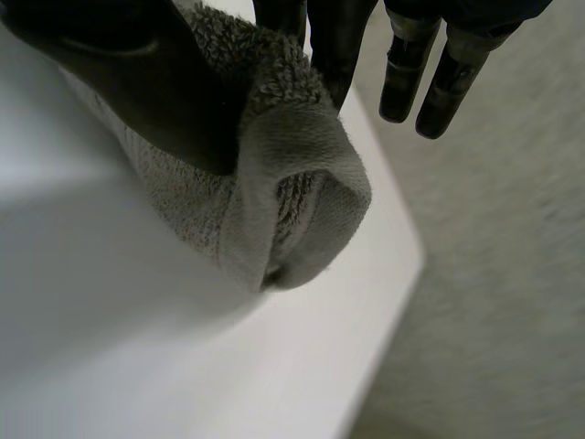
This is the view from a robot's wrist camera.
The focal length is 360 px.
Input: In this picture, how far from the camera is the spot at x=132, y=409 in centimetres? Return JSON.
Output: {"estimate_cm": 22.4}
Input: Which one is closer up, the spot at x=543, y=152 or the spot at x=117, y=337? Return JSON.
Output: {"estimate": "spot at x=117, y=337"}
Input: distance from camera to the spot at x=456, y=333 in centimetres? Return JSON.
Output: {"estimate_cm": 68.3}
Input: Based on this photo, what's the distance between the spot at x=81, y=283 and the spot at x=151, y=279 in centimetres? Return JSON.
Output: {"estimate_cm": 4.5}
Input: Guess how far the spot at x=578, y=214 is from the lens. Answer in centimetres. Return JSON.
Output: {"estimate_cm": 55.2}
Input: the spot at x=81, y=283 further than 37 cm from cam
Return JSON.
Output: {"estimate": false}
Input: please estimate depth for the spot at x=151, y=279
Answer in centimetres. Return JSON.
Output: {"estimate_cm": 25.2}
